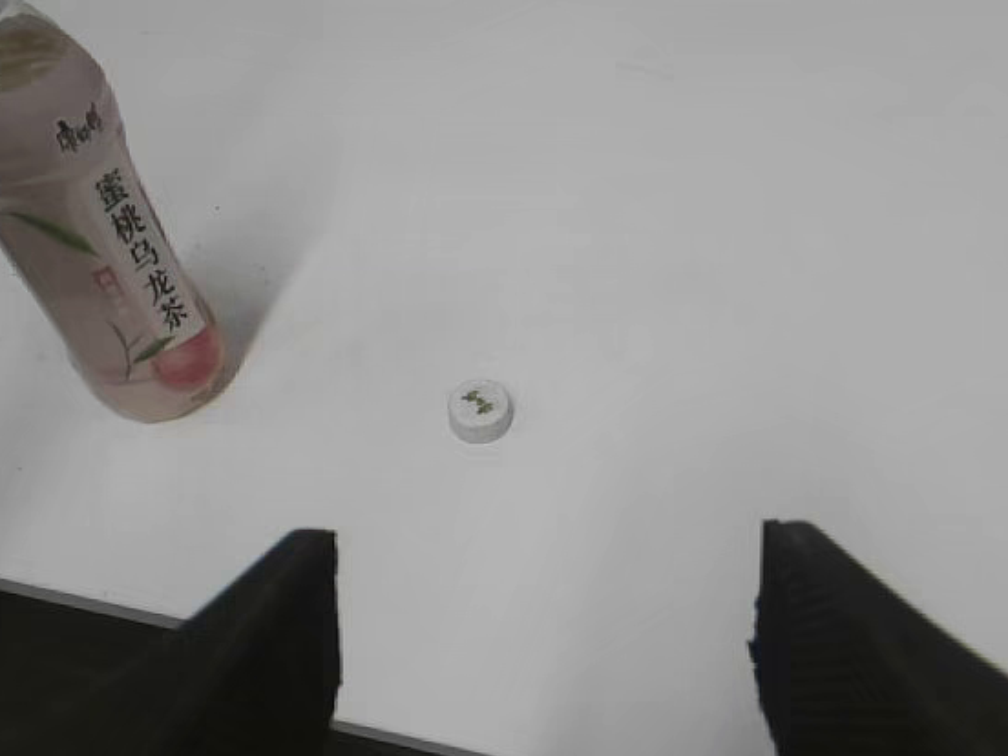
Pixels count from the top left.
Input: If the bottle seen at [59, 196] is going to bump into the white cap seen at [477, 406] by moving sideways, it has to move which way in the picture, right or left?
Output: Right.
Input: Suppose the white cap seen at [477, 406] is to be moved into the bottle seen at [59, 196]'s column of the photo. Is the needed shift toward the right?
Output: No.
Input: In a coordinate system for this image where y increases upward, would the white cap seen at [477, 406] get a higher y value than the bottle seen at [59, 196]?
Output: No.
